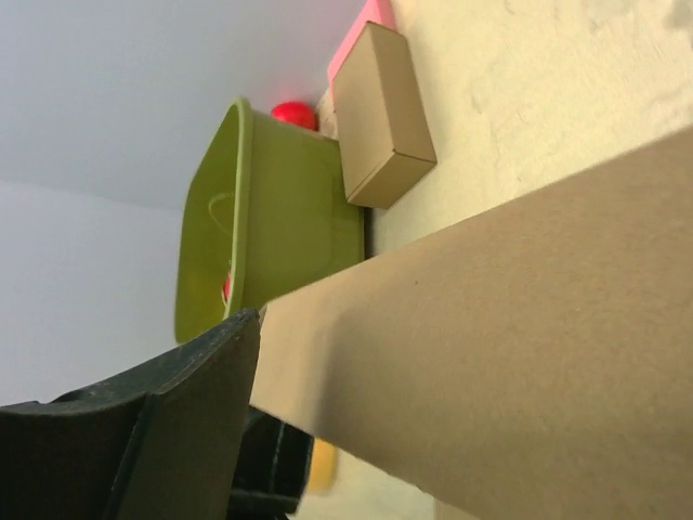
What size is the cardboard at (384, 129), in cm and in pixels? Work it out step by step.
Real size ≈ 19.7 cm
Edge pixels: (371, 23), (394, 202)
Size in pixels = √((394 - 371)² + (202 - 23)²) = 180 px
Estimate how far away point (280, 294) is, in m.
0.418
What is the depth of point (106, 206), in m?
0.869
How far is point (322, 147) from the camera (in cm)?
47.8
